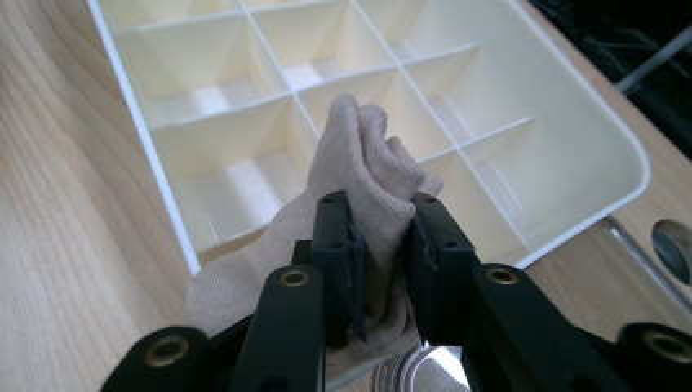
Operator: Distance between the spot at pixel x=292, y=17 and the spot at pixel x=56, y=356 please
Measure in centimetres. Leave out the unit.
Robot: 20.2
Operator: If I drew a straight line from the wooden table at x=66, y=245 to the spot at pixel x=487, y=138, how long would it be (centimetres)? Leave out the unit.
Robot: 21.4
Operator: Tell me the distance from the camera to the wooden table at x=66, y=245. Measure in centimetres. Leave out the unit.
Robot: 16.5
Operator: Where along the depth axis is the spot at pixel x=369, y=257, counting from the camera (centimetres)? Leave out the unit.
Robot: 9.3
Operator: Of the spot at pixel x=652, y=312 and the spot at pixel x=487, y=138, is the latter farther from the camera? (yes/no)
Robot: No
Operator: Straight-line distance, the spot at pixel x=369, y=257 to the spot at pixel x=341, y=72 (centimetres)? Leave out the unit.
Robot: 18.0
